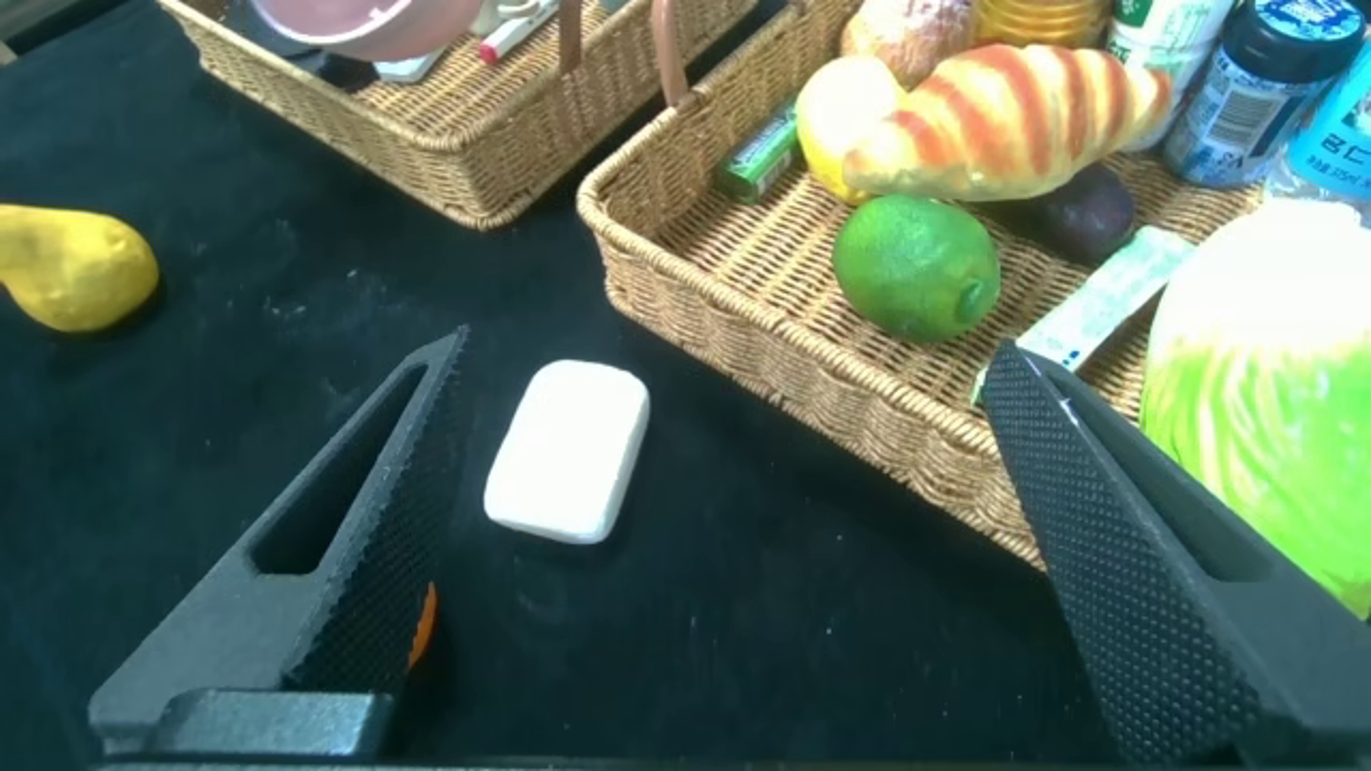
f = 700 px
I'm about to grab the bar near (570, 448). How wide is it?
2.5 inches
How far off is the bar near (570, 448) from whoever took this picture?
12.7 inches
